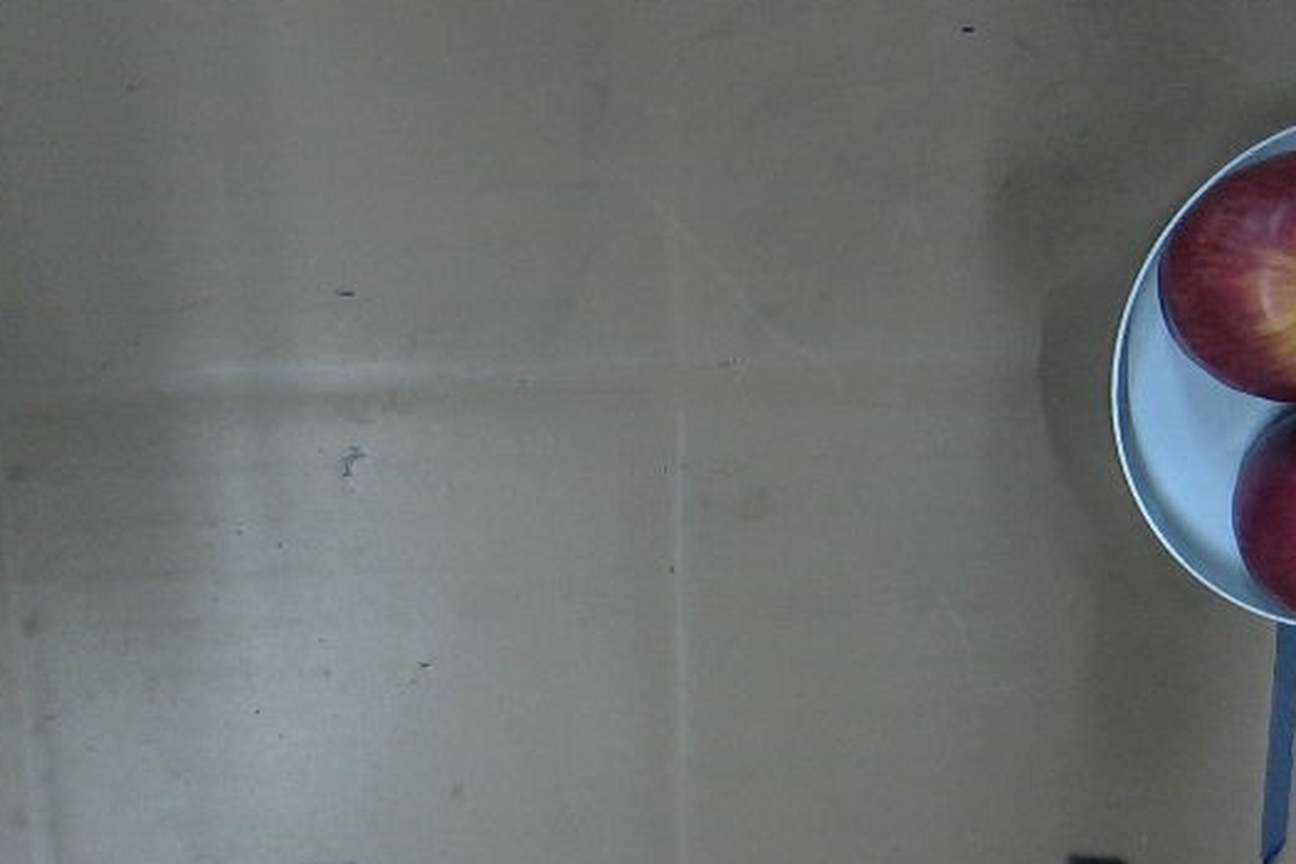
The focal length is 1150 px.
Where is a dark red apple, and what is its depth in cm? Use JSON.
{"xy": [1282, 272], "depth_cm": 34.1}
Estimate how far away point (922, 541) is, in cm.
42.5
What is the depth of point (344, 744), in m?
0.44
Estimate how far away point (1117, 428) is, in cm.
40.0
